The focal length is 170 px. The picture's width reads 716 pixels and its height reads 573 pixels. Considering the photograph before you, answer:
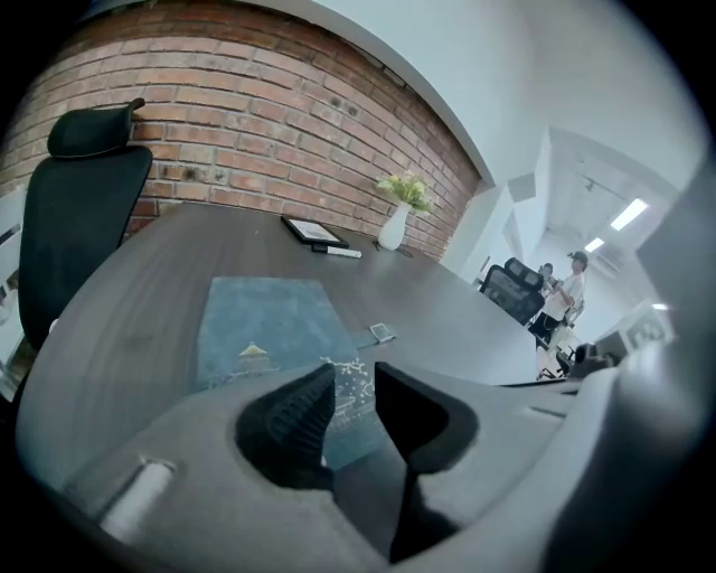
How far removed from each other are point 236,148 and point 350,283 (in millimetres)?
548

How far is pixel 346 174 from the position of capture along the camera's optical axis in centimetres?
58.9

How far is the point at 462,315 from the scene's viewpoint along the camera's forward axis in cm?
40.1

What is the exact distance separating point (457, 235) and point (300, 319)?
4.468 feet

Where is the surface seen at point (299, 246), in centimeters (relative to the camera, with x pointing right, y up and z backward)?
(-13.7, 8.5, -38.0)

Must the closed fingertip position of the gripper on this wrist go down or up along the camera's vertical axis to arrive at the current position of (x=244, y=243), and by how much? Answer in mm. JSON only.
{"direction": "up", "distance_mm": 132}

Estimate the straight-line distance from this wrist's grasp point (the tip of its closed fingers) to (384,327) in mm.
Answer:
130

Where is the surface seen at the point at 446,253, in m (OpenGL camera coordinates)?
(0.711, 0.235, -1.244)

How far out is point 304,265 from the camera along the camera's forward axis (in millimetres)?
312

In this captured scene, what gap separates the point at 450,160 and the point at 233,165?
1042 mm

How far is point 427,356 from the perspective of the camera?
22.0cm

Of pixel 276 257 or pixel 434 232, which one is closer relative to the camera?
pixel 276 257

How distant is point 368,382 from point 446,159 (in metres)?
1.104

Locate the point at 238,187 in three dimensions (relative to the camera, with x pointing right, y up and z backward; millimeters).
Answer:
(-385, 311, -438)

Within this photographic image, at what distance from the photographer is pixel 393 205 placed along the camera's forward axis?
77.8cm

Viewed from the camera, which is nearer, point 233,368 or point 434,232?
point 233,368

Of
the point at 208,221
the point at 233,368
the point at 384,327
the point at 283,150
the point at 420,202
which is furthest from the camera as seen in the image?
the point at 420,202

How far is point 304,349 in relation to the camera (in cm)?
15.3

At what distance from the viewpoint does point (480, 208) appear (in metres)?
1.026

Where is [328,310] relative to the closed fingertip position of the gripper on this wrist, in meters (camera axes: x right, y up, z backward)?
(-0.046, 0.018, -0.104)

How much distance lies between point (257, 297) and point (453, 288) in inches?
25.29

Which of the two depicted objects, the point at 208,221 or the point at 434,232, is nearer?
the point at 208,221

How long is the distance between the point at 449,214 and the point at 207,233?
1.258 meters

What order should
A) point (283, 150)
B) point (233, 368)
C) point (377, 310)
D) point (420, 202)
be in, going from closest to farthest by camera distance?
1. point (233, 368)
2. point (377, 310)
3. point (283, 150)
4. point (420, 202)

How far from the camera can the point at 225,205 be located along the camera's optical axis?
1.460 ft

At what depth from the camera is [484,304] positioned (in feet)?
1.936

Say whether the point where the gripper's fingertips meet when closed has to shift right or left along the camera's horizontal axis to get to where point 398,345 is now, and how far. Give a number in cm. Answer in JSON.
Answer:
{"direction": "right", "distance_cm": 4.9}
